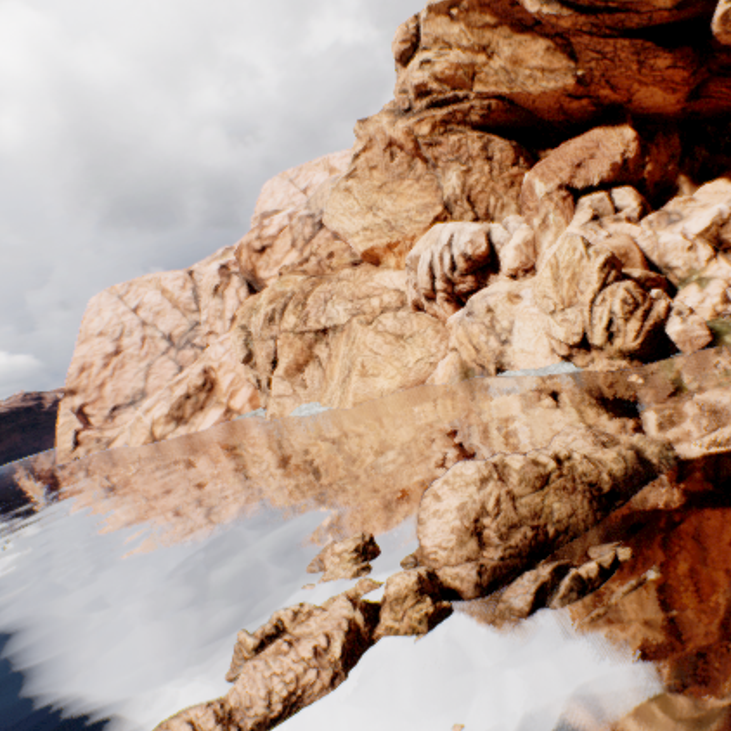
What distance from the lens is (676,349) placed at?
100ft

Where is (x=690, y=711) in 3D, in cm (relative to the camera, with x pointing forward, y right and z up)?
(827, 499, -530)

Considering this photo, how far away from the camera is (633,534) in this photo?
45.1ft

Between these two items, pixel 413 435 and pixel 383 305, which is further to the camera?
pixel 383 305

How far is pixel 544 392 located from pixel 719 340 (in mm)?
9982

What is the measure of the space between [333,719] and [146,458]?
5557 cm

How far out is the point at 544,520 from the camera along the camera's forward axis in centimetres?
1445

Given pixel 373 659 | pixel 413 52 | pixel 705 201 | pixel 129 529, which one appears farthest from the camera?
pixel 413 52

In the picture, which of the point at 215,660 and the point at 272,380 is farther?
the point at 272,380

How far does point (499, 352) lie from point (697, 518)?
2904 cm

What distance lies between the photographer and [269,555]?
68.3ft

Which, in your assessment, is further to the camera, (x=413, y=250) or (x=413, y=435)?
(x=413, y=250)

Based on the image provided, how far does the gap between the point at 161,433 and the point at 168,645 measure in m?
63.0

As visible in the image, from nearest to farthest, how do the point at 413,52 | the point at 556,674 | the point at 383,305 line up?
1. the point at 556,674
2. the point at 413,52
3. the point at 383,305

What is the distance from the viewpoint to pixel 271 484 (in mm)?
31474

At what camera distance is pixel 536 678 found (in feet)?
32.9

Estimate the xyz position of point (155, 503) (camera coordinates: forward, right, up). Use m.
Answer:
(36.78, -13.46, -8.84)

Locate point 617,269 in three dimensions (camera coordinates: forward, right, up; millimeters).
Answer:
(31966, 15008, 5727)

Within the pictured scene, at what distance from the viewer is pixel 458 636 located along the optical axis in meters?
12.1

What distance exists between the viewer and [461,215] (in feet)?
180

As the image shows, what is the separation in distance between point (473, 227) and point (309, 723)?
4478 cm

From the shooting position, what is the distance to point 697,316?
29.5 metres

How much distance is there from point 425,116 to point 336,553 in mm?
44824
